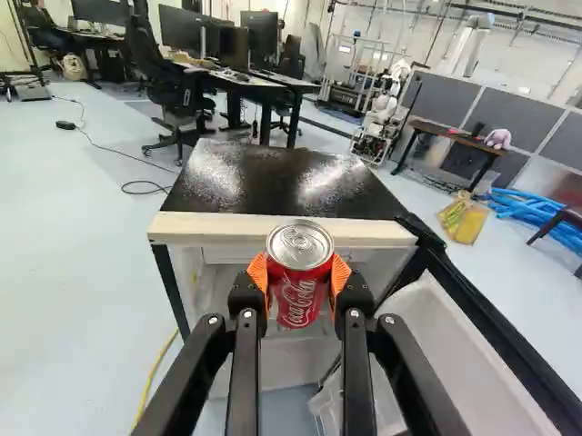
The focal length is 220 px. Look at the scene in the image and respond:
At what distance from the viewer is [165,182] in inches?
70.83

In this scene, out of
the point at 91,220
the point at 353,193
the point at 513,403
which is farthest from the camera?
the point at 91,220

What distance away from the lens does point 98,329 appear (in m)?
0.880

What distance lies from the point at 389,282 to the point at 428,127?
9.709 ft

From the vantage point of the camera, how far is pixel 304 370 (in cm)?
87.8

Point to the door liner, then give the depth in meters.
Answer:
(463, 353), 0.318 meters

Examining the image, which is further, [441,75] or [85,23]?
[85,23]

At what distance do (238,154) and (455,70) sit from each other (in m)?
3.855

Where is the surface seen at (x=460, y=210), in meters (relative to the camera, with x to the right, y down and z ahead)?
(1.433, -0.151, 1.933)

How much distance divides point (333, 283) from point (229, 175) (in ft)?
1.256

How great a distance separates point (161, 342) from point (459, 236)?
225.2cm

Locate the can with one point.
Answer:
[300, 283]

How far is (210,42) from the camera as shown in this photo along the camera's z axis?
88.48 inches

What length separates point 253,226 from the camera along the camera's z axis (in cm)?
33.5

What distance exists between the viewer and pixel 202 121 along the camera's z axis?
2715 millimetres

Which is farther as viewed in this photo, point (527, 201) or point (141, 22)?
point (527, 201)

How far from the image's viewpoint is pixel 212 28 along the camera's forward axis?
2127 millimetres

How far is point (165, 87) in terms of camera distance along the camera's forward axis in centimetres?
174.8

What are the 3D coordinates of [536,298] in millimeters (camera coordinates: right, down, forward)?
(1715, 516, 1526)
